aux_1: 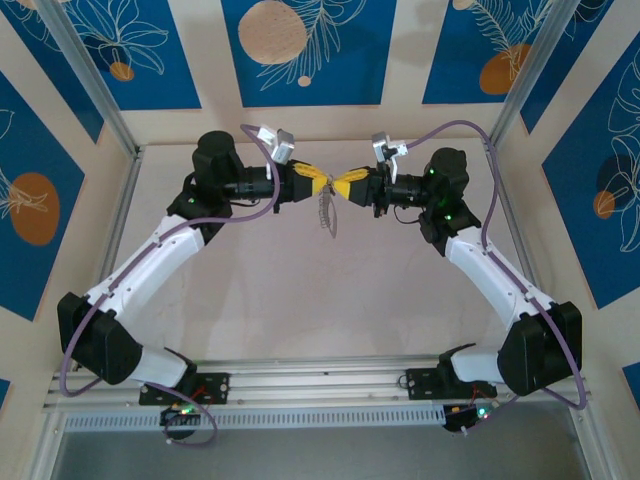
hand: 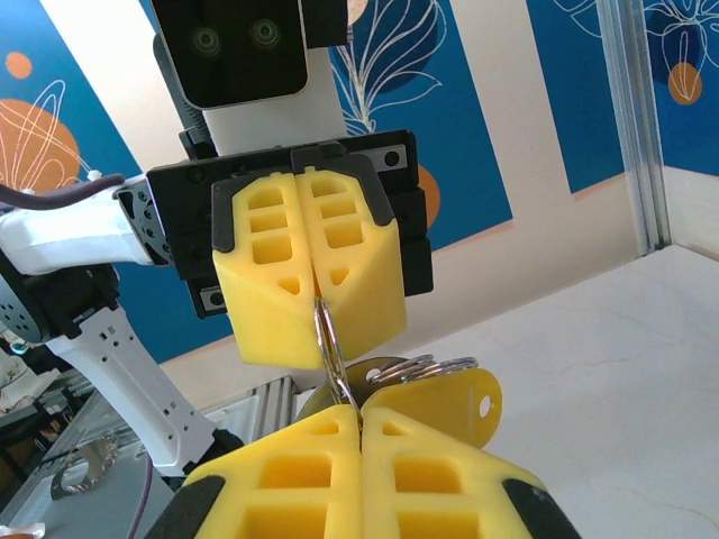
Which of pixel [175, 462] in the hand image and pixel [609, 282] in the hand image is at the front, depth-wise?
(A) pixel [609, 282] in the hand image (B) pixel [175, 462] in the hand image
(B)
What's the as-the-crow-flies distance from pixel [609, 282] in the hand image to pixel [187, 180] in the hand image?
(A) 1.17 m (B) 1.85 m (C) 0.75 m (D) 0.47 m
(C)
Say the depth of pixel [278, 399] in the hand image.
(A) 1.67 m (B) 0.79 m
(B)
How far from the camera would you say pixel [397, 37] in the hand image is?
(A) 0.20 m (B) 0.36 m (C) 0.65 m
(C)
